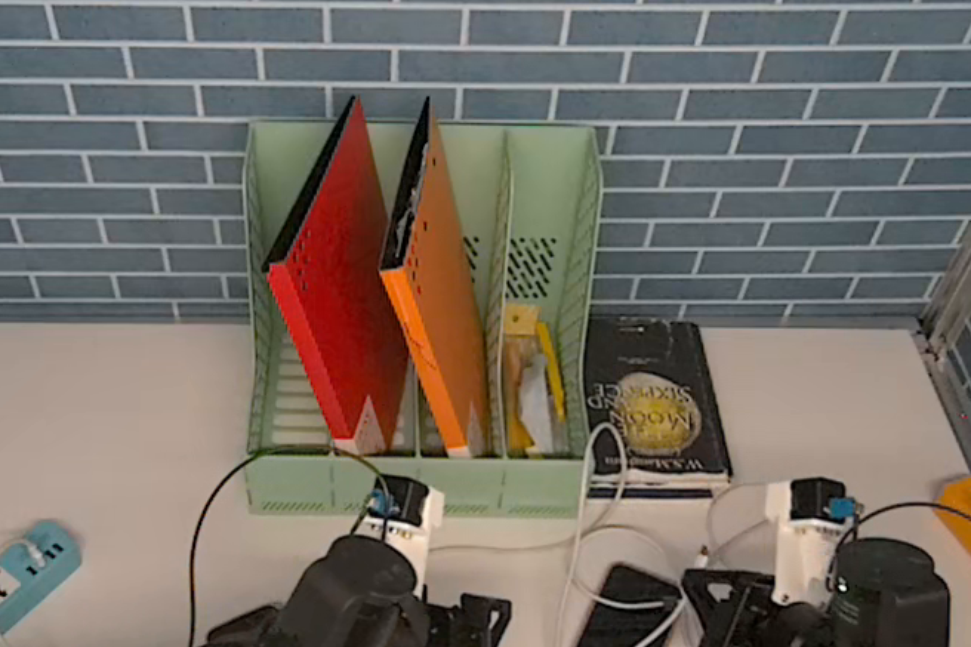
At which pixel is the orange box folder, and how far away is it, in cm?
(427, 270), 91.1 cm
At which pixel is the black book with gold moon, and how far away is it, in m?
(647, 381), 1.152 m
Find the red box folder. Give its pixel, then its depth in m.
(333, 282), 0.860 m
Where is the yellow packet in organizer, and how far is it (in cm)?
(533, 388), 111.9 cm
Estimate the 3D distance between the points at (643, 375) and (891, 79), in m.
0.367
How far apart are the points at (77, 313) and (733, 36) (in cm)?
76.4
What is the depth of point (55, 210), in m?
1.154
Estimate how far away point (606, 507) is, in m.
1.071
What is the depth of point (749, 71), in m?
1.028
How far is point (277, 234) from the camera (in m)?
0.876
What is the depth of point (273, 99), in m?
1.047
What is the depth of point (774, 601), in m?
0.768
